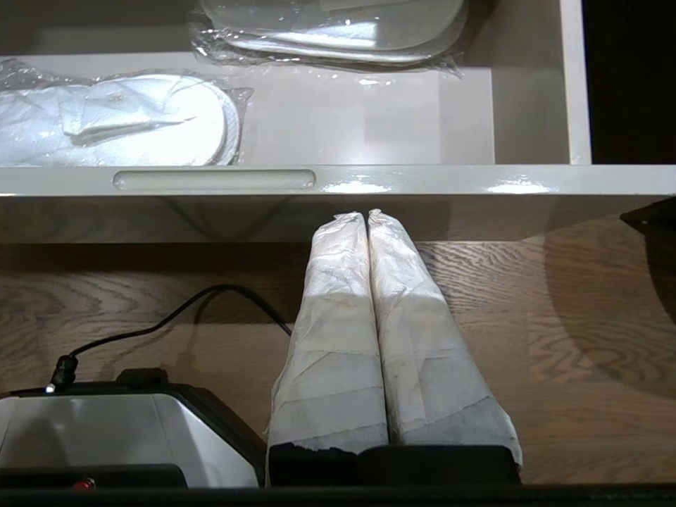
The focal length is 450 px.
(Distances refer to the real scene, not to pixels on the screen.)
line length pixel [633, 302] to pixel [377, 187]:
30.6 inches.
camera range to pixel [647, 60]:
35.4 inches.
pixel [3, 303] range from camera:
32.7 inches.
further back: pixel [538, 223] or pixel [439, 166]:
Pixel [538, 223].
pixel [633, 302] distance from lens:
32.9 inches.
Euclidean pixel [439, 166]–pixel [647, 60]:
35.1 inches.
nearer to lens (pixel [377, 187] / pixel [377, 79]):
Pixel [377, 187].
